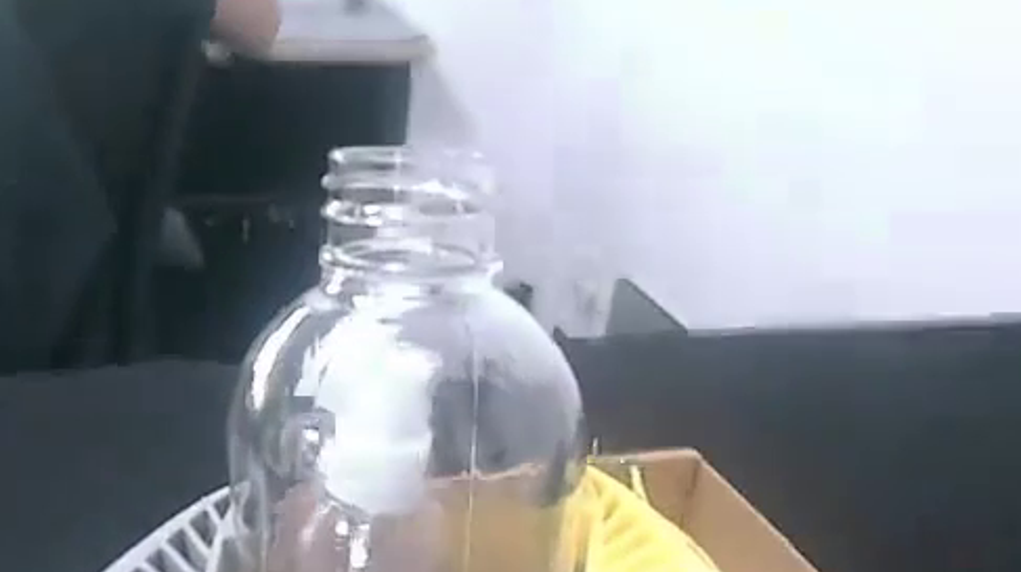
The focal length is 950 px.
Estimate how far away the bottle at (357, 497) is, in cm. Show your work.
Physical size ≈ 3.8 cm
Opposite edges: (235, 497), (565, 497)
Size in pixels = 565 - 235 = 330 px
Distance = focal length · physical size / size in pixels = 950 · 3.8 / 330 = 10.9 cm
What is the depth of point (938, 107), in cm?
86.3
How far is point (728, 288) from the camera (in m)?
1.202
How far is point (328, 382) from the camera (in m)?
0.104
